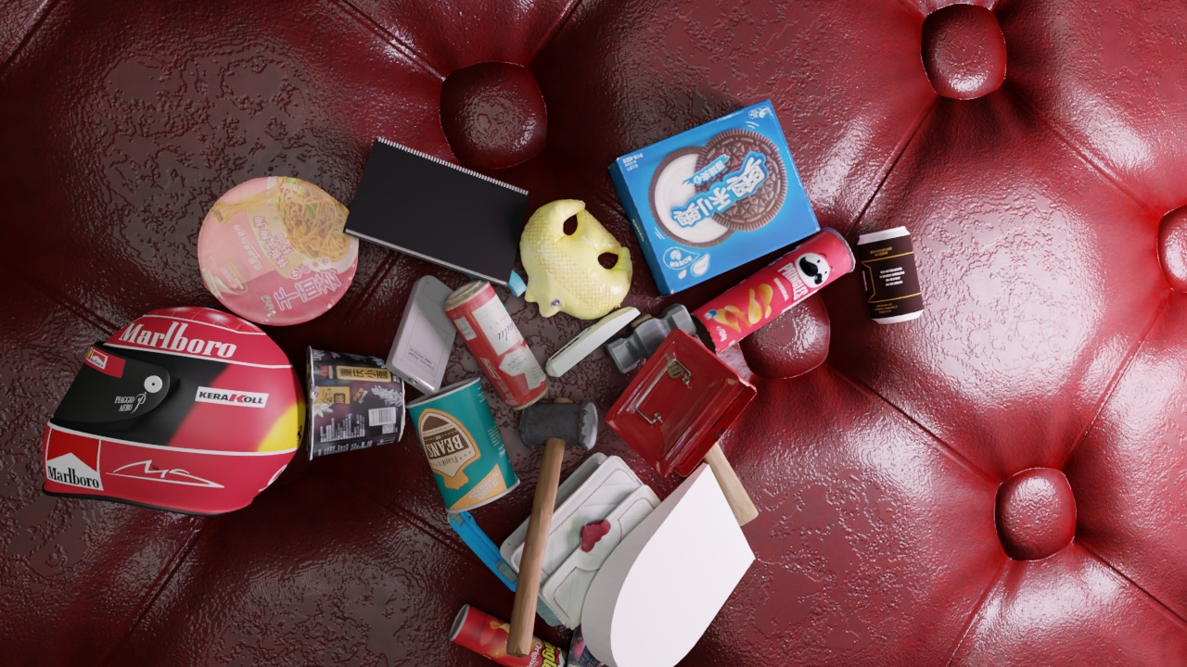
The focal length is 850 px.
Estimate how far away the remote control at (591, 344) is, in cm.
113.2
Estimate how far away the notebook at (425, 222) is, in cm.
106.9
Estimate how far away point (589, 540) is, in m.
1.057
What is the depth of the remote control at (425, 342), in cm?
106.2
